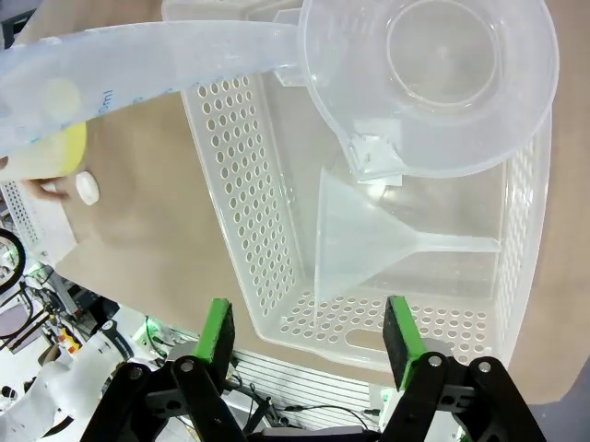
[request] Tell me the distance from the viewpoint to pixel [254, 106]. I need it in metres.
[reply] Estimated at 0.255 m.
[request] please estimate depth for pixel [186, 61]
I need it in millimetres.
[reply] It's roughly 121 mm from the lens.
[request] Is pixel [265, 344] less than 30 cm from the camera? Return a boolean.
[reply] False
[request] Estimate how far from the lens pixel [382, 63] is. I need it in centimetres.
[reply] 21.1 cm.
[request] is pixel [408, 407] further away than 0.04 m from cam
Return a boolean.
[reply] True
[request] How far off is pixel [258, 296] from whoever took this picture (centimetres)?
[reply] Around 28.3 cm.
